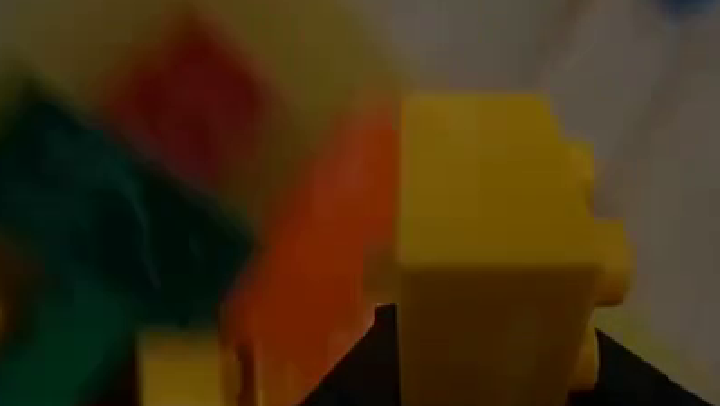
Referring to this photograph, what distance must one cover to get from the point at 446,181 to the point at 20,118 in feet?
0.389

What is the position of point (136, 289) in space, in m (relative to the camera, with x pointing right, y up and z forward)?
(-0.055, -0.022, 0.149)

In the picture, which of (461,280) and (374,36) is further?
(374,36)

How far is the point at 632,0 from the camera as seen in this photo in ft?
0.818

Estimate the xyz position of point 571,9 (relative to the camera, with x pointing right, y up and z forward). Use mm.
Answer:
(88, 81, 239)

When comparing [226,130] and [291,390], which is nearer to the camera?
[291,390]

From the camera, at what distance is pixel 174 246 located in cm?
15.3

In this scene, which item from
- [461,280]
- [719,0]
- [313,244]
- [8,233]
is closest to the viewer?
[461,280]

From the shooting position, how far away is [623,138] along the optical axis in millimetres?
247

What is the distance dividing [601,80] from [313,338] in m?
0.168

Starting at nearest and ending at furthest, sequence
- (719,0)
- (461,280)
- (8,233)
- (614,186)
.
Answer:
1. (461,280)
2. (8,233)
3. (614,186)
4. (719,0)

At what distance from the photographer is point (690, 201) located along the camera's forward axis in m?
0.259

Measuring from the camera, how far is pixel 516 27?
9.06 inches

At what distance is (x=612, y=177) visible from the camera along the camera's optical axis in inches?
9.60

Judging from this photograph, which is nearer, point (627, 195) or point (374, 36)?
point (374, 36)

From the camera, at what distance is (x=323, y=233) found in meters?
0.166

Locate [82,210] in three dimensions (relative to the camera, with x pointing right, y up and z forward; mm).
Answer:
(-65, -2, 145)

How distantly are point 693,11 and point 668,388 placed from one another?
0.256 m

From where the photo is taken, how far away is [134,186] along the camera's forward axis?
0.149 metres

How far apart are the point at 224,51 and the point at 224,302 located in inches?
3.25

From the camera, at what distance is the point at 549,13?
23.5cm

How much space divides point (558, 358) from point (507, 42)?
18.8 cm
